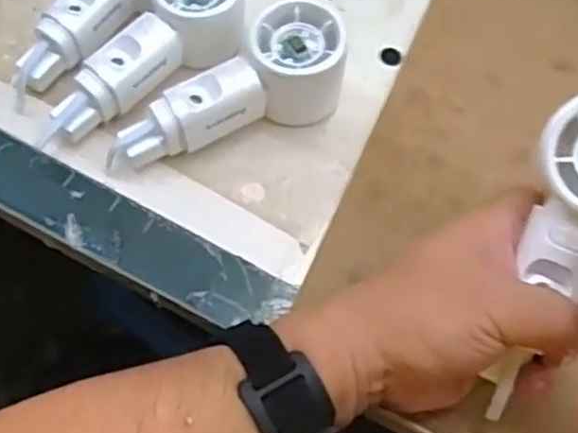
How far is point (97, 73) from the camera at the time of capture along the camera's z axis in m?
0.411

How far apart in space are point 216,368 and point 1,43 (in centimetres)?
28.2

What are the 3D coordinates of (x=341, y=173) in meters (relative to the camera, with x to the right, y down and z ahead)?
(0.031, -0.027, 0.453)

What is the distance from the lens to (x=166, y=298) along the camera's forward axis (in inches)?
15.96

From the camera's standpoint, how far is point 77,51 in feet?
1.448

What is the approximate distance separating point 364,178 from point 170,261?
12.7cm

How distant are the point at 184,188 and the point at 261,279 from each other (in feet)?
0.238

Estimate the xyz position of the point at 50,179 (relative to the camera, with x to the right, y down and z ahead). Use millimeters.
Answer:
(-144, -23, 425)

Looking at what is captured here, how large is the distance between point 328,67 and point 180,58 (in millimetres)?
96

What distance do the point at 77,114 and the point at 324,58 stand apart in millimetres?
150

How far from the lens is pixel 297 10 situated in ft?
1.415

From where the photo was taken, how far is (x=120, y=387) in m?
0.313

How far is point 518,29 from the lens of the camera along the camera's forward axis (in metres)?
0.510

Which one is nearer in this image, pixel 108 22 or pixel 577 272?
pixel 577 272

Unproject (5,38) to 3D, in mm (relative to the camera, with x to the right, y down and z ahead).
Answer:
(-191, -120, 467)

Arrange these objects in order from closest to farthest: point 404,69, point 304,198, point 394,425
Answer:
1. point 394,425
2. point 304,198
3. point 404,69

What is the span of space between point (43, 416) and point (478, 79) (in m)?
0.341

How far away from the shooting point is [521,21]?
51.3 cm

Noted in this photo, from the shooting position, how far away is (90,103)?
0.421 meters

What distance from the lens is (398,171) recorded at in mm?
452

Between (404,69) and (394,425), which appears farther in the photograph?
(404,69)

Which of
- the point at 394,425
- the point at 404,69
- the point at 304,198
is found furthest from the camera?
the point at 404,69
